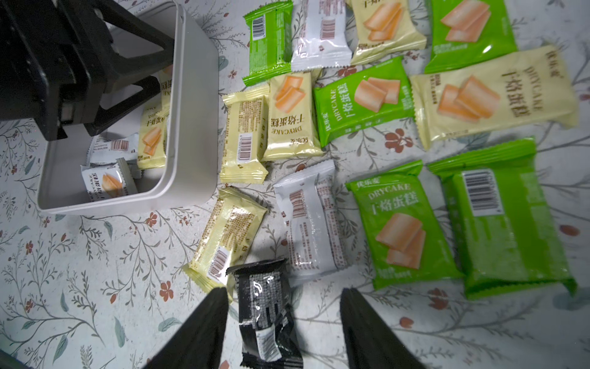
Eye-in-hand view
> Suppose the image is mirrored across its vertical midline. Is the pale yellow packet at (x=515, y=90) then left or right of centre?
left
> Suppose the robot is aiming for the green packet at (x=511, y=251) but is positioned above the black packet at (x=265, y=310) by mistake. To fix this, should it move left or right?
right
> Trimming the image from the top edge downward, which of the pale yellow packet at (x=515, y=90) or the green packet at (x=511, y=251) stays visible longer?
the green packet
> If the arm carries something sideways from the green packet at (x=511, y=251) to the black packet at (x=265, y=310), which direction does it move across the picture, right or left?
left
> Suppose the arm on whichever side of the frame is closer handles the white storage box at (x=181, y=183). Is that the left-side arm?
yes
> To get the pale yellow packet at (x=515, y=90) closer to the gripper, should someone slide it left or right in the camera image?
left
